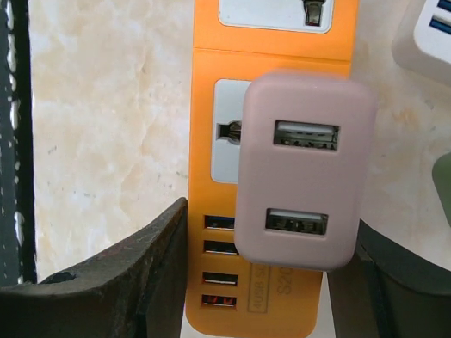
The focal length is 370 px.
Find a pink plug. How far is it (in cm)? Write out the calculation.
Position in the image: (302, 172)
Endpoints: (292, 266), (313, 74)
Size in pixels = sqrt((313 - 292)^2 + (266 - 74)^2) = 193 px
Real size ≈ 4.6 cm
Depth = focal length * real size / size in pixels = 370 * 4.6 / 193 = 8.8 cm
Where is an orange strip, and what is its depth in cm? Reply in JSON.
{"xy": [277, 16], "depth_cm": 10.8}
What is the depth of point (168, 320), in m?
0.10
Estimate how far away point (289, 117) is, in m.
0.08
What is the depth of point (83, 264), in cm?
8.5
